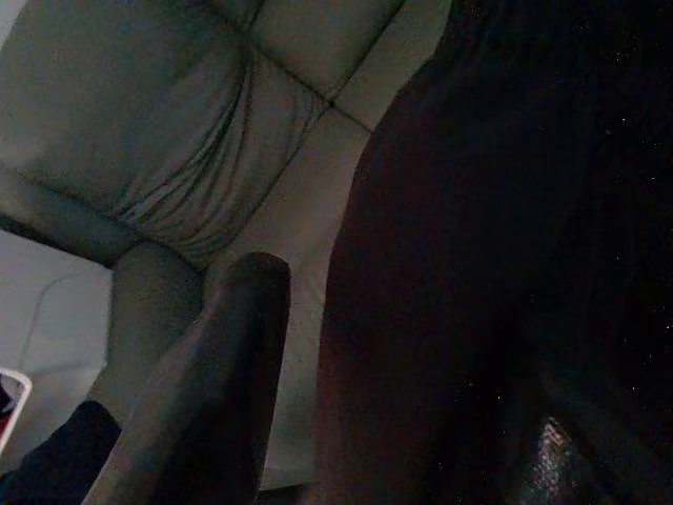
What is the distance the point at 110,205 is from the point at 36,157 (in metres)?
0.152

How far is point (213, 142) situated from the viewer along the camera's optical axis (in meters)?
0.821

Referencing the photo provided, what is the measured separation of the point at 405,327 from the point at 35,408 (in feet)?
2.611

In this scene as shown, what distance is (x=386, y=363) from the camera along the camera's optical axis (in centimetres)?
7.3

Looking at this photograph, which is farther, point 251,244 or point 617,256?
point 251,244

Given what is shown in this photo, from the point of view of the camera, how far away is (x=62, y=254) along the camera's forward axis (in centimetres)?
85.4

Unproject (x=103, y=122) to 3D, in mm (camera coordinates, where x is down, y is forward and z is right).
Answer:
(-242, 773, -430)

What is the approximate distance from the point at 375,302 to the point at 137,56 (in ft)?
2.793

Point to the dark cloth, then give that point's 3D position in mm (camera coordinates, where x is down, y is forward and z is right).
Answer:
(473, 264), at (2, 70, 23)

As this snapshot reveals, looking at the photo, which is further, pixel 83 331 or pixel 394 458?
pixel 83 331

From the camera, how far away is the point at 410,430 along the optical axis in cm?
7.0

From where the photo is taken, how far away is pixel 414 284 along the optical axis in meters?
0.072

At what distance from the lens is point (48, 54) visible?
2.426ft

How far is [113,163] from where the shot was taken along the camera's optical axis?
2.633 feet

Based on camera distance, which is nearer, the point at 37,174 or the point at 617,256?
the point at 617,256

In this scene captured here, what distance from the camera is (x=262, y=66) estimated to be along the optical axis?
2.795 feet

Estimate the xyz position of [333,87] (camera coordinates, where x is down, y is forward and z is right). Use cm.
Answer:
(-33.8, 85.8, -0.7)

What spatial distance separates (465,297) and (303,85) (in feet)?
2.870
